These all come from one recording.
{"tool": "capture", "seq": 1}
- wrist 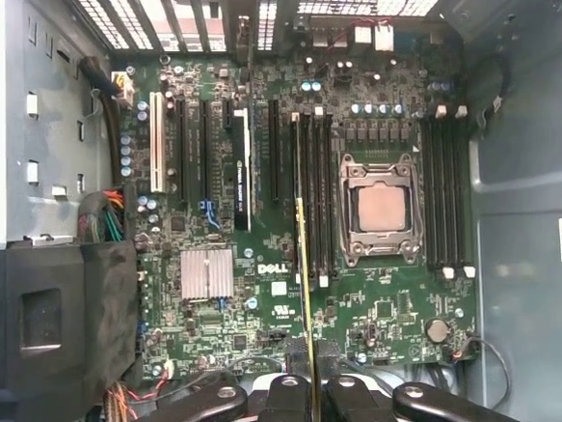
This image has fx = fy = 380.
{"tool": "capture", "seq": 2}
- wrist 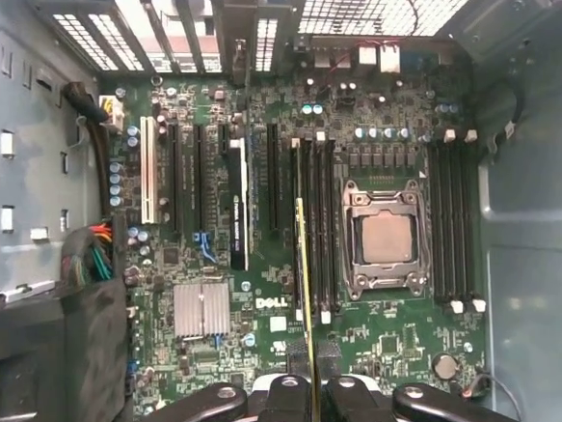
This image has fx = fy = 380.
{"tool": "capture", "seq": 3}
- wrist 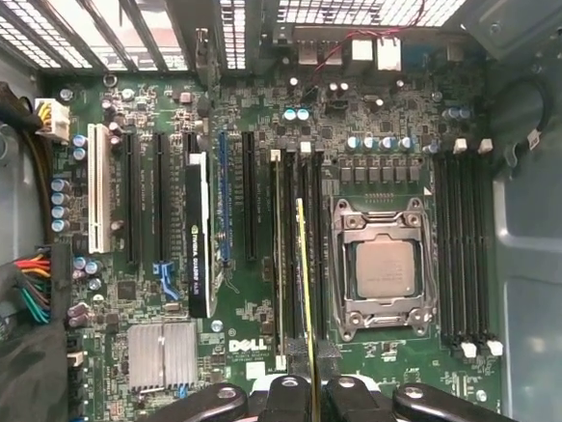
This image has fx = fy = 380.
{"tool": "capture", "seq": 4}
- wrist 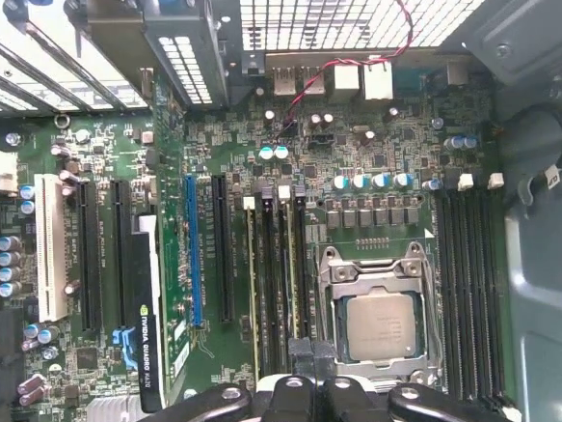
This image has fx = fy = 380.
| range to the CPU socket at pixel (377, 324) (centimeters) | 23.9 |
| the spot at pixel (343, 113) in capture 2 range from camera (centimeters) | 33.6 |
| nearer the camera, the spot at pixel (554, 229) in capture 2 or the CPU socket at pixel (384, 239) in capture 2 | spot at pixel (554, 229) in capture 2 |
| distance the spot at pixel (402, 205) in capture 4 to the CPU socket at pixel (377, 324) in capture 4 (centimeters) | 7.8 |
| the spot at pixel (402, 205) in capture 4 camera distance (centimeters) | 24.9 |
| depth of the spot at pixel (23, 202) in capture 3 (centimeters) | 24.2 |
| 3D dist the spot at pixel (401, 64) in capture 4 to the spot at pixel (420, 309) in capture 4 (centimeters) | 15.4 |
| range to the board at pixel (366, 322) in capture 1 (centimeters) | 34.9 |
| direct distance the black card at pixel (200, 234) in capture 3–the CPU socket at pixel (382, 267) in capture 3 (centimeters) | 13.9 |
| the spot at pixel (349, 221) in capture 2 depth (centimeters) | 32.9 |
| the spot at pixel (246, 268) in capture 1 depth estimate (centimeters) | 34.3 |
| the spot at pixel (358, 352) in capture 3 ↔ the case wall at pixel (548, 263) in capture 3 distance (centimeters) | 14.1 |
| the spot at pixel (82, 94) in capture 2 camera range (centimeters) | 26.0 |
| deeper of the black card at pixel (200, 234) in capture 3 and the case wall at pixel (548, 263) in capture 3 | case wall |
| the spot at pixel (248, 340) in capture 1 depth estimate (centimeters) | 34.0 |
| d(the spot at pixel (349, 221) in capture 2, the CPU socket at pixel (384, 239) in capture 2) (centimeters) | 3.3 |
